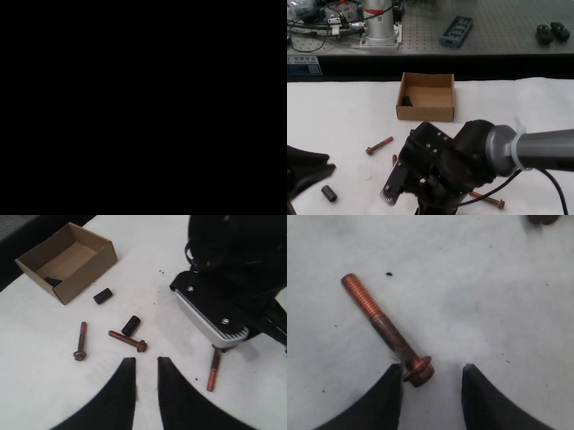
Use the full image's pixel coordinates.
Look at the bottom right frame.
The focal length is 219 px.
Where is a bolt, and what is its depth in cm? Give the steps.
Pixel: (383, 326)
Opposite edges: (360, 280), (425, 382)
Size in the image = √((425 − 360)² + (382 − 280)²) = 121 px
True size ≈ 7.1 cm
Depth = focal length × true size / size in the image = 219 × 7.1 / 121 = 12.9 cm
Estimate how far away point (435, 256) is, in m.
0.130
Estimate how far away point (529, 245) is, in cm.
13.2
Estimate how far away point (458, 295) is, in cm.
13.4
